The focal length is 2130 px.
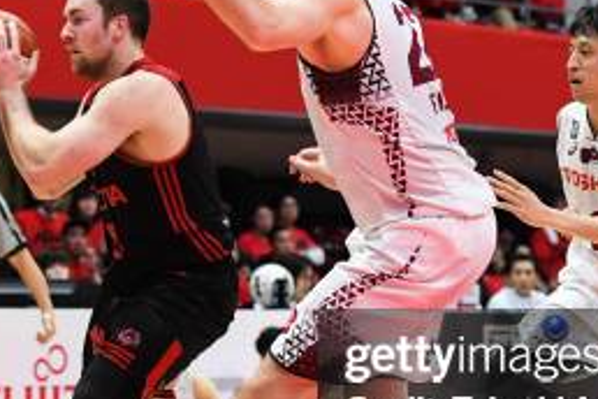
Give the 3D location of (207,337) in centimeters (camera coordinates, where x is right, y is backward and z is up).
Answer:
(-29, -676, -44)

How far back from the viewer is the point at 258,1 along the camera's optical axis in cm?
581

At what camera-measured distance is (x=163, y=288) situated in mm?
6660

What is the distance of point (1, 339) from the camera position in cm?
1389

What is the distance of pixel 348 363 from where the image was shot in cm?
644

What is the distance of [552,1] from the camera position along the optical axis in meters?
23.3

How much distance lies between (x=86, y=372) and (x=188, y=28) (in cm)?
1224

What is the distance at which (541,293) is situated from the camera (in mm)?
18231

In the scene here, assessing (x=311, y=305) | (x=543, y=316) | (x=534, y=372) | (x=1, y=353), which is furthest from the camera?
(x=1, y=353)

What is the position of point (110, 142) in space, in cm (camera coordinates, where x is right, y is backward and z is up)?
(-56, -632, 17)

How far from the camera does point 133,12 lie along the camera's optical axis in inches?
268

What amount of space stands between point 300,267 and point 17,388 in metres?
3.45

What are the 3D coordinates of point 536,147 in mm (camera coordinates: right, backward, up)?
(2587, -23435, 568)

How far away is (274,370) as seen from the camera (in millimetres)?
6406

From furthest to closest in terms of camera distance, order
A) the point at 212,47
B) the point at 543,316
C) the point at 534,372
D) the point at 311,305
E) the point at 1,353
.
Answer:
the point at 212,47
the point at 1,353
the point at 534,372
the point at 543,316
the point at 311,305

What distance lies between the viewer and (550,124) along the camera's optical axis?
21650 mm

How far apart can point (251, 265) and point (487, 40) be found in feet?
15.1

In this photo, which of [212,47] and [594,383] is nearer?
[594,383]

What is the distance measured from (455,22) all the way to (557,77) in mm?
1353

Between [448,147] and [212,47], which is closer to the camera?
[448,147]

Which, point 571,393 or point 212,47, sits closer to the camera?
point 571,393

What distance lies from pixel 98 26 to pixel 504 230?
16251 mm

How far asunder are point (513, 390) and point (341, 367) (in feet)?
22.1
